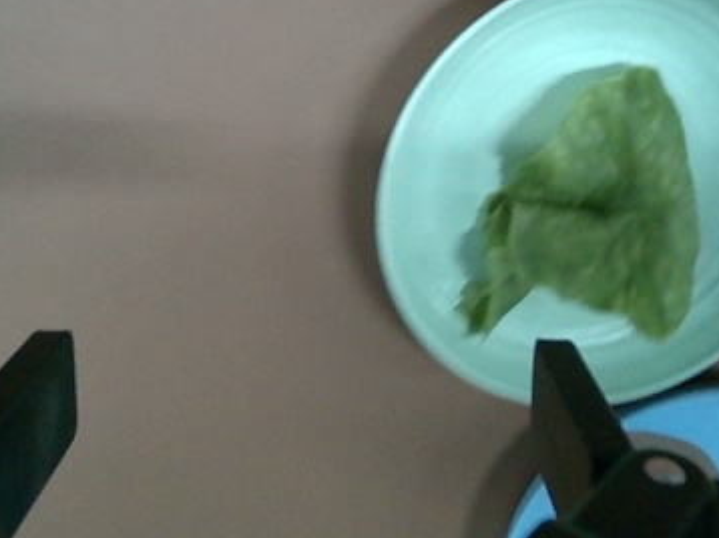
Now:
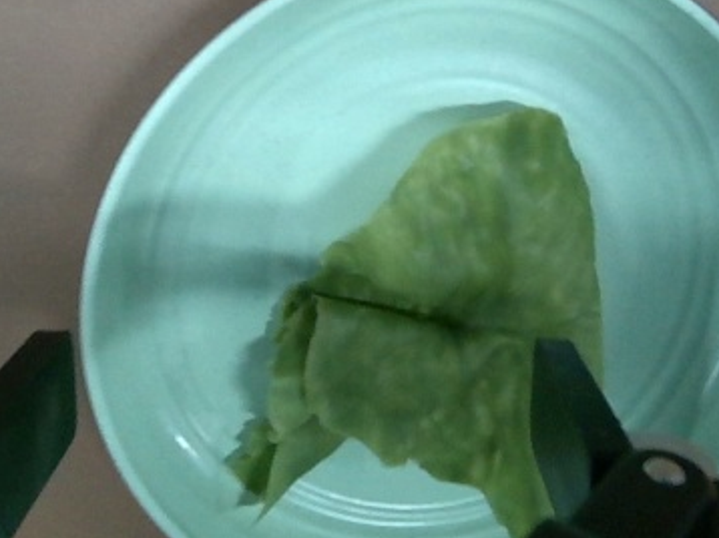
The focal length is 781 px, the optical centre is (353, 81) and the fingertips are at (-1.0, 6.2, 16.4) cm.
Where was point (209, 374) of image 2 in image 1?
[442, 254]
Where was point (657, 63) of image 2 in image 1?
out of view
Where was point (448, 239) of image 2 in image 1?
[594, 154]
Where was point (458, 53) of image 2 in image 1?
[588, 35]
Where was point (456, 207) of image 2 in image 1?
[597, 134]
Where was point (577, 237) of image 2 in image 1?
[675, 146]
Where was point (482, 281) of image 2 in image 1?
[616, 178]
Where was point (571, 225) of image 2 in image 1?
[671, 138]
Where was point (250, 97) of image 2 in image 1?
[460, 76]
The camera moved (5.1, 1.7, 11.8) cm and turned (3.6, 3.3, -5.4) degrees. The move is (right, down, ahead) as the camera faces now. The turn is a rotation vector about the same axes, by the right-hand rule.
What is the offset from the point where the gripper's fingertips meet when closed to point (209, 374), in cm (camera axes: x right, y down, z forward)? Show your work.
In image 1: (442, 254)
Lens distortion: small
With the camera's turn undone = (442, 254) rotated by (-3.6, -3.3, 5.4) degrees = (379, 311)
Parallax in x = 379 − 209 = 170 px
Pixels from centre = 379 − 353 = 26 px
Depth = (focal length × move right − pixels from centre × move ahead) ÷ parallax = (781 × 5.1 − 26 × 11.8) ÷ 170 = (3983.1 − 306.8) ÷ 170 = 3676.3 ÷ 170 = 21.6 cm
Right of the camera = (x − centre x) × depth ÷ focal length = (209 − 353) × 21.6 ÷ 781 = -4.0 cm
Down from the camera = (y − centre y) × depth ÷ focal length = (374 − 81) × 21.6 ÷ 781 = 8.1 cm
Offset = (right, down, depth) − fingertips = (-4.0, 8.1, 21.6) − (-1.0, 6.2, 16.4) = (-3.0, 1.9, 5.2) cm
If I closed now, would that point be between the fingertips? no
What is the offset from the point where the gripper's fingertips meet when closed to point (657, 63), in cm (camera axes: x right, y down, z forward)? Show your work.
In image 1: out of view, so can't triangulate
Depth ≈ 21.3 cm
Right of the camera = (x − centre x) × depth ÷ focal length = (657 − 353) × 21.3 ÷ 781 = 8.3 cm
Down from the camera = (y − centre y) × depth ÷ focal length = (63 − 81) × 21.3 ÷ 781 = -0.5 cm
Offset = (right, down, depth) − fingertips = (8.3, -0.5, 21.3) − (-1.0, 6.2, 16.4) = (9.3, -6.7, 4.9) cm
If I closed now, would that point be between the fingertips? no
